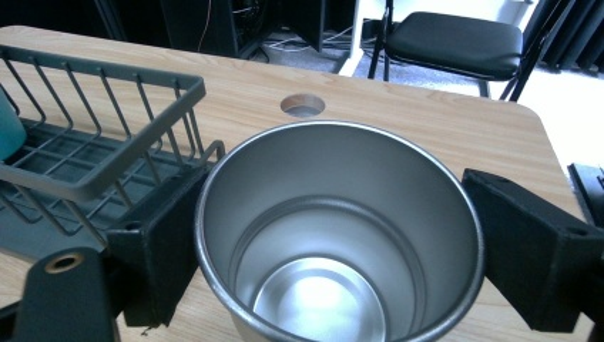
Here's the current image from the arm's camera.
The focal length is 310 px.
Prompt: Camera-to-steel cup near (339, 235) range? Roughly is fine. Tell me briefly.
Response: The depth at the steel cup near (339, 235) is 5 inches.

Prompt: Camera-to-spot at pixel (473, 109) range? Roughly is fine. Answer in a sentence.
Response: Relative to the camera, the spot at pixel (473, 109) sits at a depth of 13 inches.

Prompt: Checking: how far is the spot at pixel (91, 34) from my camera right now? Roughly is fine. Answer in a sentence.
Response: From where the picture was taken, the spot at pixel (91, 34) is about 54 inches away.

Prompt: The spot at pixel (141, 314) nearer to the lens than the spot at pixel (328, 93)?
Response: yes

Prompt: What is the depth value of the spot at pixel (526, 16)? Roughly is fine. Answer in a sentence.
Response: Looking through the camera, the spot at pixel (526, 16) is about 53 inches away.

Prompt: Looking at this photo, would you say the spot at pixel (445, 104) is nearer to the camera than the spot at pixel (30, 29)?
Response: yes

